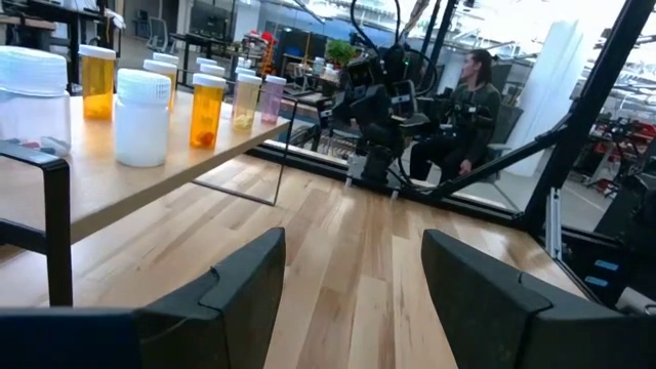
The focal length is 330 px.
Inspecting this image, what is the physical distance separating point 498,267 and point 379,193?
26.44 inches

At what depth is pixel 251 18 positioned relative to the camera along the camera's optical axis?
12.436ft

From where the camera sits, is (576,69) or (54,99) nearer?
(54,99)

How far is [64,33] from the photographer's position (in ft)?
12.375

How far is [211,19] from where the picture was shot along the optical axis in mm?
4013

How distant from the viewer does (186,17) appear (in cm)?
405.3

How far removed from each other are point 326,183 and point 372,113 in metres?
0.176

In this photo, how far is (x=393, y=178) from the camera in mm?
762

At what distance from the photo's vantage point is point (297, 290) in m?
0.376

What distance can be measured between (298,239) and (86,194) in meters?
0.319

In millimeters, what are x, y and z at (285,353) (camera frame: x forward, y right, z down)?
(297, -40, 149)

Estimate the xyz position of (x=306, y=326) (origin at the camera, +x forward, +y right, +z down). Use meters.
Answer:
(0.332, -0.023, 0.139)

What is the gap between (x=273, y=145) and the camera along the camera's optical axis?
0.839 meters

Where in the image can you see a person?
(480, 91)

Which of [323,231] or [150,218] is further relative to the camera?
[323,231]

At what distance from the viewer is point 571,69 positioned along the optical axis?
3533 millimetres

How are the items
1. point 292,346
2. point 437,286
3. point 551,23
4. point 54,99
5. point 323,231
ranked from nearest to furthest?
point 437,286 → point 54,99 → point 292,346 → point 323,231 → point 551,23

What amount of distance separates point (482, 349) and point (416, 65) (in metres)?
0.651
